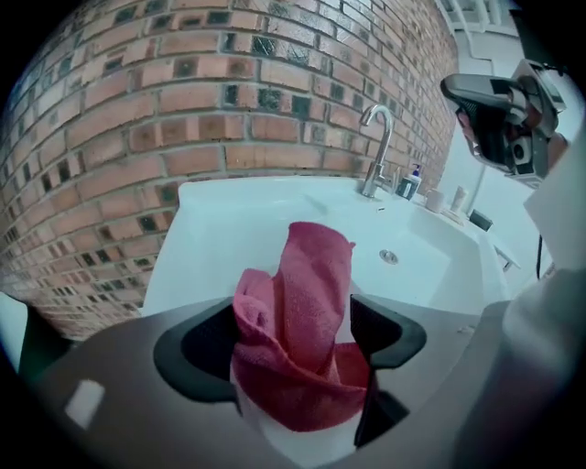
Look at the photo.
Query: Any idea how far the spot at pixel (332, 145) is from the chrome faucet at (374, 174)? Tell me briefly.
Result: About 15.5 centimeters, straight-line.
Query: If I'm looking through this camera, how far away is the spot at pixel (412, 199)? Tell me briefly.
Result: About 53.1 centimeters from the camera.
Query: What's the length of the vector from the spot at pixel (182, 164) to the spot at pixel (412, 199)? Tell me briefly.
Result: Roughly 84.3 centimeters in a straight line.
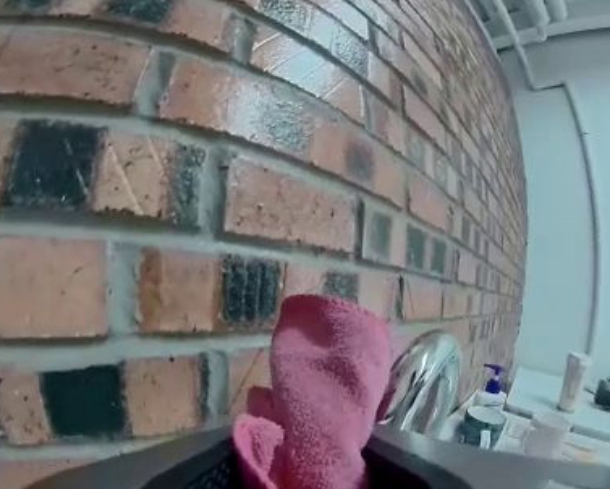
Query: Any idea how far the spot at pixel (369, 374) is from the faucet at (424, 379)? Tell me briefly.
Result: About 5.5 centimeters, straight-line.
Query: If I'm looking through this camera, how far away is the spot at pixel (214, 295)? Tell me briefly.
Result: About 13.4 centimeters from the camera.
Query: What's the length of the vector from the spot at pixel (227, 331) to the spot at pixel (167, 216)? Tell me briefly.
Result: Roughly 7.5 centimeters in a straight line.
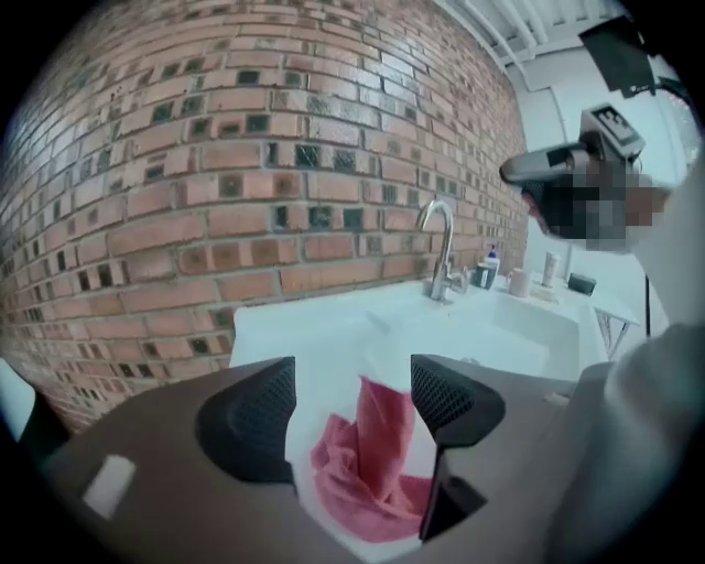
Query: Any idea how far the spot at pixel (278, 263) is from the spot at pixel (358, 185)? Tell me briefly.
Result: About 23.9 centimeters, straight-line.
Query: If I'm looking through this camera, how far away is the spot at pixel (282, 165)? Tell me briefly.
Result: About 26.2 centimeters from the camera.
Query: What's the length of the vector from the spot at pixel (250, 167) to the spot at pixel (446, 237)? Tell me briefly.
Result: Roughly 46.8 centimeters in a straight line.
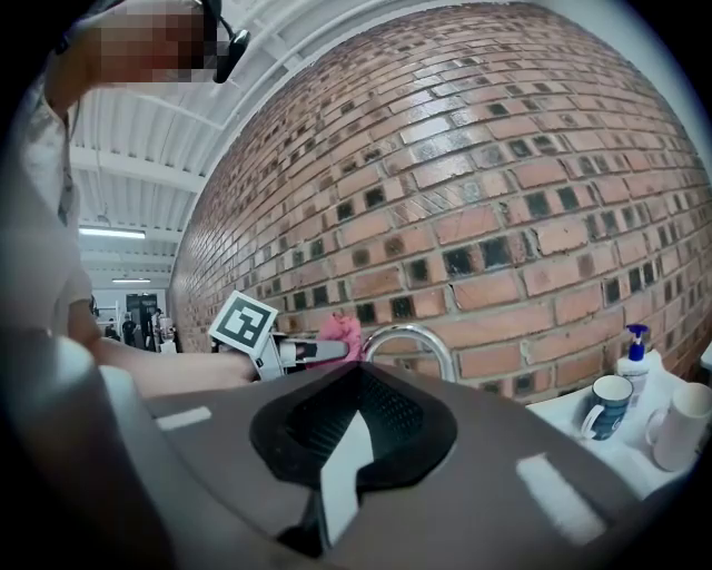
Query: Any idea how far the spot at pixel (435, 187) is from the faucet at (428, 338)? Tell me briefly.
Result: About 27.3 centimeters, straight-line.
Query: If I'm looking through this camera, how far away is the cloth at (339, 327)? Tell me briefly.
Result: About 25.3 centimeters from the camera.
Query: What's the length of the vector from the cloth at (339, 327) to the spot at pixel (471, 246)? Tell me briefly.
Result: Roughly 25.9 centimeters in a straight line.
